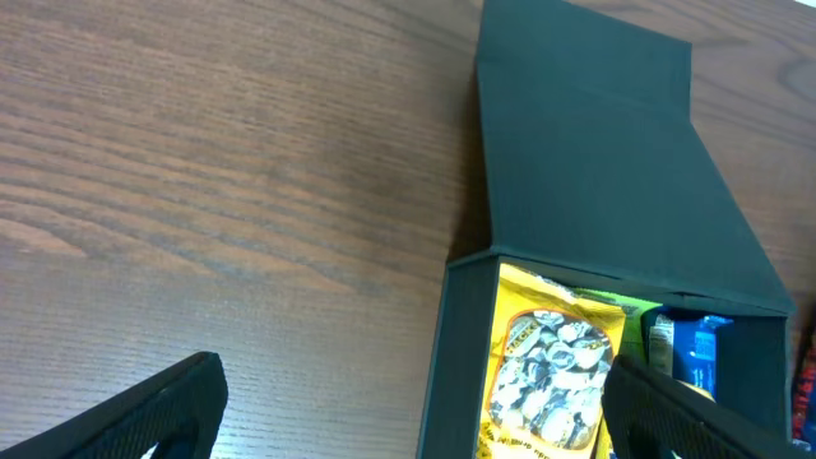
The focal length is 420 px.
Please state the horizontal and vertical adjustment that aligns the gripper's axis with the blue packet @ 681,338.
18.2 centimeters to the right, 11.4 centimeters down.
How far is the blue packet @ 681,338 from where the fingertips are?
25.9 centimeters.
